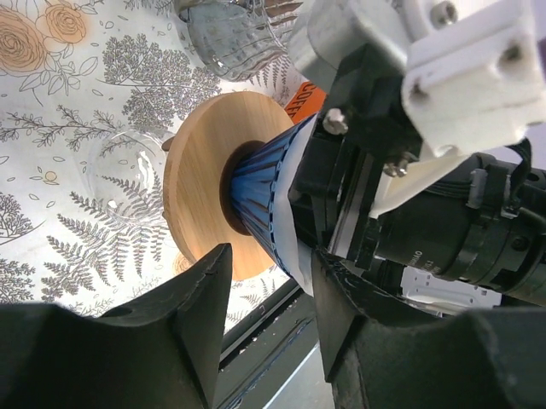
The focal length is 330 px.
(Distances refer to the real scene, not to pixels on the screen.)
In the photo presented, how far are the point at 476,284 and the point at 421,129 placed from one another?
0.326ft

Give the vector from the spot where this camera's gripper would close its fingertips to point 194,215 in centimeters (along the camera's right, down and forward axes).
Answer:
(-4.1, -1.5, 3.0)

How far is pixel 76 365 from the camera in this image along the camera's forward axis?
0.131 ft

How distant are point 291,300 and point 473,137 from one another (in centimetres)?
48.6

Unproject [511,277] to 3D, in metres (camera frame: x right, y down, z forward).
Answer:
(0.097, 0.028, 0.134)

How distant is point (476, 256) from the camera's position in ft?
0.43

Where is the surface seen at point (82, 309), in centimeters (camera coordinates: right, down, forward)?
(-16.2, 8.6, 27.8)

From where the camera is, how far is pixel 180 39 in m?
0.32

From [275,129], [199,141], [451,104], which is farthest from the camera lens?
[275,129]

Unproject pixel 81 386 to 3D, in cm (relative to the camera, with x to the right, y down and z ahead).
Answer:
(-2.4, 2.2, 4.1)

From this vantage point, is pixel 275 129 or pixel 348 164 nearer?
pixel 348 164

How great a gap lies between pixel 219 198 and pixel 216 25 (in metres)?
0.20

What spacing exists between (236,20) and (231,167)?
0.17m

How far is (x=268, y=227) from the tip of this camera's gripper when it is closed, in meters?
0.01

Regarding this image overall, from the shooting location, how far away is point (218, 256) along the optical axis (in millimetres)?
122

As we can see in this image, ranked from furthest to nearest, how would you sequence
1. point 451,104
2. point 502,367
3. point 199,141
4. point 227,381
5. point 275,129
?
point 227,381, point 275,129, point 199,141, point 451,104, point 502,367

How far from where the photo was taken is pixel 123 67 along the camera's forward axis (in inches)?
11.16

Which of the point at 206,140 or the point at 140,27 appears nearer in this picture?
the point at 206,140

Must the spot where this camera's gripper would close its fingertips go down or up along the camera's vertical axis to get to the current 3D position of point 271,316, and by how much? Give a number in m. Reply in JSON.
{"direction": "down", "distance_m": 0.143}

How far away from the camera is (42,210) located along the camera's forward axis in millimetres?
248

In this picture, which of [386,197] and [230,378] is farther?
[230,378]

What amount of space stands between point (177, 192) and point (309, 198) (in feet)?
0.26

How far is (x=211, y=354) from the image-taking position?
0.341ft

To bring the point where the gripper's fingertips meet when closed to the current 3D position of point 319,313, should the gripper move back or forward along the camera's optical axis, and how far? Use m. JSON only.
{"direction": "back", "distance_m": 0.026}

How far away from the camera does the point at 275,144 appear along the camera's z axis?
0.560 feet

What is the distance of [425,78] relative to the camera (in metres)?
0.06

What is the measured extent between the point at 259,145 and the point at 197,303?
14.3 cm
